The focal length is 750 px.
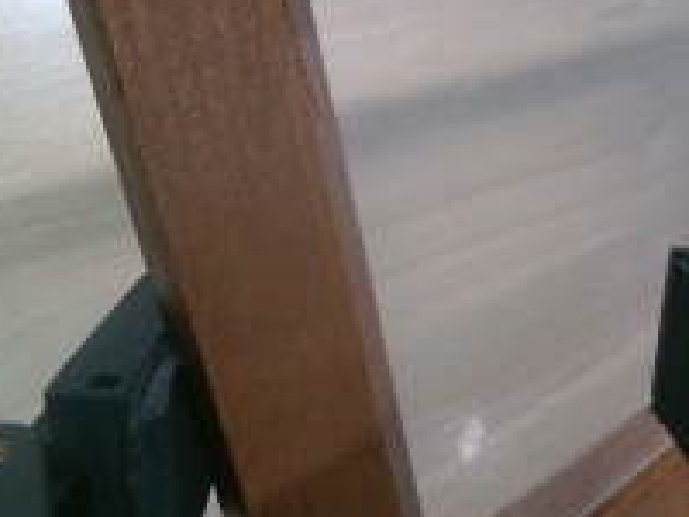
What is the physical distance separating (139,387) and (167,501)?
1.2cm

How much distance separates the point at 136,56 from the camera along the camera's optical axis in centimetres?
6.4

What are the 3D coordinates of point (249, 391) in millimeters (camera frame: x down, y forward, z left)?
(13, 72, 9)

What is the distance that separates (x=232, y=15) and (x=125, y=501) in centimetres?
4.4

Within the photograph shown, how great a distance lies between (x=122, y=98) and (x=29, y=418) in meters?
0.102

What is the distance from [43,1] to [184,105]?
0.526 ft

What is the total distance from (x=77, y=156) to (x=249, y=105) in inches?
4.89

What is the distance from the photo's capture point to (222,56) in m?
0.068

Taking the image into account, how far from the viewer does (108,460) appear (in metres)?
0.066

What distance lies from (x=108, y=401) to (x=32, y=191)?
12.1 centimetres

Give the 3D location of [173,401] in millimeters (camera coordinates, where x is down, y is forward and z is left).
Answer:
(14, 72, 16)

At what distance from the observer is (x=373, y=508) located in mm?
81

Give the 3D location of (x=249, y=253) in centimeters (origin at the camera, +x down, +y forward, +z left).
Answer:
(0.0, 7.1, 0.9)

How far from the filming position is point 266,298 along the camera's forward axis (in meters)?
0.072

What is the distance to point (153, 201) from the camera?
2.64 inches

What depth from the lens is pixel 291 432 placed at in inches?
2.95

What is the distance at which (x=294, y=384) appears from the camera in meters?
0.075

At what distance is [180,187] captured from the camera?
6.7 centimetres
